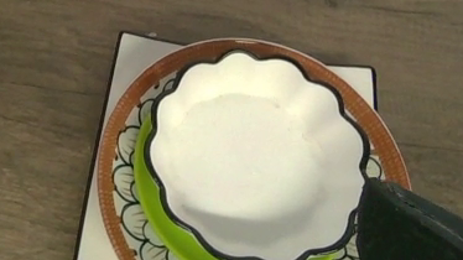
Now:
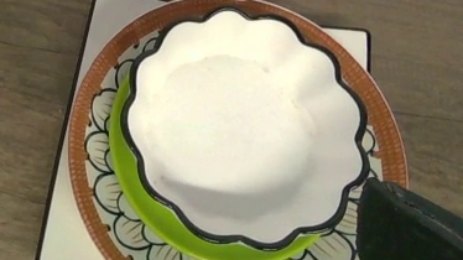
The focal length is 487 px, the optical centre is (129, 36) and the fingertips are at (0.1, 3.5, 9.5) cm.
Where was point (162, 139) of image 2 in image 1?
[182, 171]
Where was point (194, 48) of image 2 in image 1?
[209, 88]
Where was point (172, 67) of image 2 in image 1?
[189, 105]
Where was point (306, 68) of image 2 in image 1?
[313, 103]
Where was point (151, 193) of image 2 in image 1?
[173, 219]
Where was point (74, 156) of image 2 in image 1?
[103, 187]
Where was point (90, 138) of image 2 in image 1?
[117, 170]
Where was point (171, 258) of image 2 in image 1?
out of view
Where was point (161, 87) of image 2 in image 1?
[180, 123]
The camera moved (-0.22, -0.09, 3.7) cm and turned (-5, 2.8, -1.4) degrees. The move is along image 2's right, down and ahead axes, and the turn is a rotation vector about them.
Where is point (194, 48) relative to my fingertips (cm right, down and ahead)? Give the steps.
In image 1: (209, 88)
Lens distortion: small
With the camera's turn undone = (209, 88) rotated by (5, -2.8, 1.4) degrees = (184, 47)
Shift in x = 184 − 194 = -10 px
Pixels from centre = 184 − 129 = 55 px
Depth = (focal length × move right − pixels from centre × move ahead) / shift = (487 × (-0.22) − 55 × 3.7) / (-10) = (-107.14 − 203.5) / (-10) = -310.64 / (-10) = 31.1 cm
Right of the camera = (x − centre x) × depth / focal length = (194 − 129) × 31.1 / 487 = 4.2 cm
Down from the camera = (y − centre y) × depth / focal length = (48 − 36) × 31.1 / 487 = 0.8 cm
From the fingertips = (right, down, depth) − fingertips = (4.2, 0.8, 31.1) − (0.1, 3.5, 9.5) = (4.1, -2.7, 21.6) cm
Would closing now pinch that exact spot? no
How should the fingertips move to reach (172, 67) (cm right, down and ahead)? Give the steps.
In image 1: (189, 105)
Lens distortion: small
With the camera's turn undone = (189, 105) rotated by (5, -2.8, 1.4) degrees = (163, 63)
Shift in x = 163 − 172 = -9 px, too small to triangulate
Depth ≈ 32.1 cm
Right of the camera = (x − centre x) × depth / focal length = (172 − 129) × 32.1 / 487 = 2.8 cm
Down from the camera = (y − centre y) × depth / focal length = (67 − 36) × 32.1 / 487 = 2.0 cm
From the fingertips = (right, down, depth) − fingertips = (2.8, 2.0, 32.1) − (0.1, 3.5, 9.5) = (2.7, -1.5, 22.6) cm
Would closing now pinch that exact spot? no
